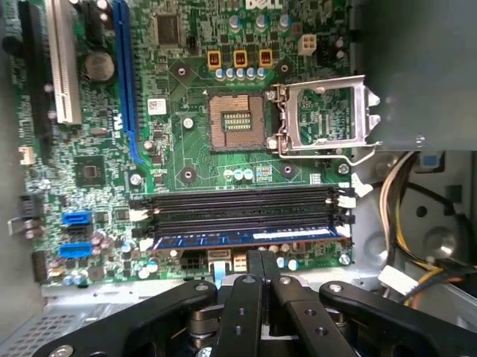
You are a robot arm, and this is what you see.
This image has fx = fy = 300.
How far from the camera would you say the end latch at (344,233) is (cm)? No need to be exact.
approx. 21 centimeters
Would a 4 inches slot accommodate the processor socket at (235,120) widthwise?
yes
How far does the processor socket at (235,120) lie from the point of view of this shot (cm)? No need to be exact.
approx. 22 centimeters
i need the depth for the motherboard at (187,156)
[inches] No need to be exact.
approx. 9 inches
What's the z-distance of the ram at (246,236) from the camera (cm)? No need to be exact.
approx. 21 centimeters
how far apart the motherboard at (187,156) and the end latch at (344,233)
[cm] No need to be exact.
approx. 13 centimeters
